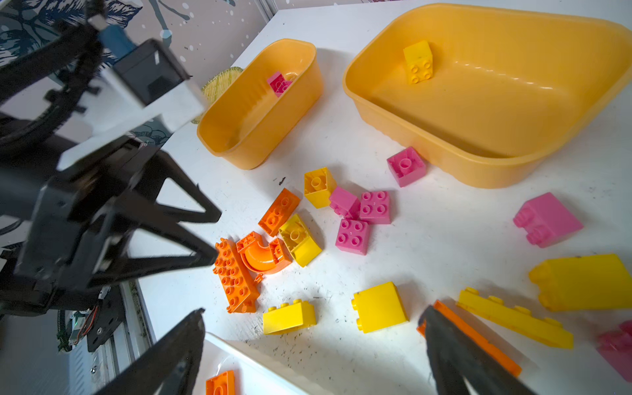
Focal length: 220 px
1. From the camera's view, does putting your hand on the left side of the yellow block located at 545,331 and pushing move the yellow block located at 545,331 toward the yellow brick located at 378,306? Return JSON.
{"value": "no"}
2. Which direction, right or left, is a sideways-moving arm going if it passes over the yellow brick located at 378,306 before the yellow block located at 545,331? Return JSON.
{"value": "right"}
